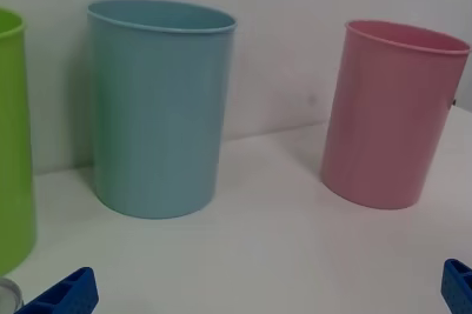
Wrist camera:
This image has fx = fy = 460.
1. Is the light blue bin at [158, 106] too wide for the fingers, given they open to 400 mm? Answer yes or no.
No.
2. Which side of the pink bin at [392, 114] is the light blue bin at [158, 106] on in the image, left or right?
Left.
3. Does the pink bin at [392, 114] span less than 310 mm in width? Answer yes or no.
Yes.
